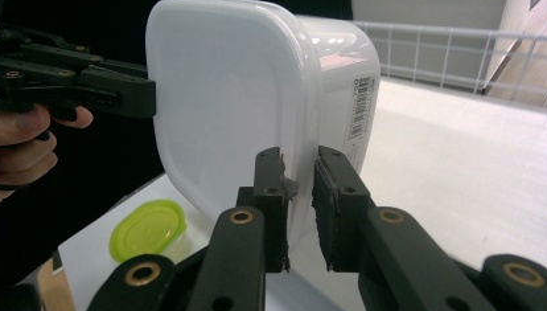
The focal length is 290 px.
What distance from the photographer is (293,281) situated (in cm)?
36.0

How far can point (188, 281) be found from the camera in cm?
6.1

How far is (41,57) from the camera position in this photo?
0.184 m

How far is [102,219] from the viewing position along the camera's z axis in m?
0.521

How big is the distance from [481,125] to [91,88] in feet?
0.884

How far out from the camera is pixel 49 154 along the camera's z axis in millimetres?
218

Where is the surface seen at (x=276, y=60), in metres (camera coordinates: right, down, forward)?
(0.001, -0.035, 0.105)

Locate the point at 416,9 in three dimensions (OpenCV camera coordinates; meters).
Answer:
(0.725, -0.736, 1.440)

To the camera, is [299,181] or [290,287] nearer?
[299,181]

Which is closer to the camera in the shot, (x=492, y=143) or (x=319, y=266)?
(x=492, y=143)

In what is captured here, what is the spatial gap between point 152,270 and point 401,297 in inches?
1.80

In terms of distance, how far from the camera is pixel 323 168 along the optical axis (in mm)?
92

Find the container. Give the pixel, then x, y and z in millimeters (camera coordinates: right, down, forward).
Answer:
(258, 101), at (-7, -24, 129)

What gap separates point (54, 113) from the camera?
0.643 feet

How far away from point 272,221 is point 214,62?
10.2 centimetres

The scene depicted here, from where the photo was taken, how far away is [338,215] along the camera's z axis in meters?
0.075

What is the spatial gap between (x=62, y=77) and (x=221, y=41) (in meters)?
0.103

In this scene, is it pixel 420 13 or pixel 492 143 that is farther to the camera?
pixel 420 13

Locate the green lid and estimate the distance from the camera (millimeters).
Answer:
(147, 229), 403 millimeters
